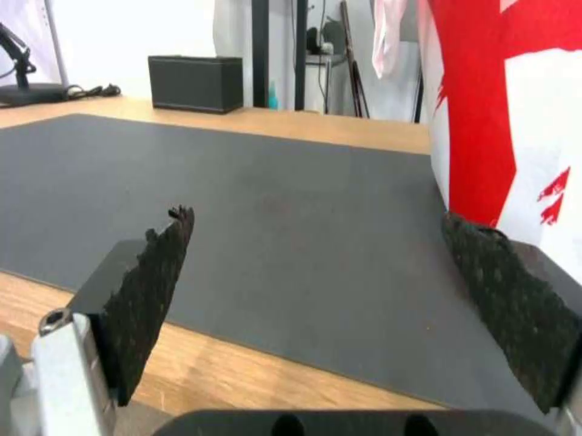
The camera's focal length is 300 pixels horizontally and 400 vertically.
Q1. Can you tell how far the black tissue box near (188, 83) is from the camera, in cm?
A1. 72.1 centimeters

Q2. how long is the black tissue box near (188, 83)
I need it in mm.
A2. 231 millimeters

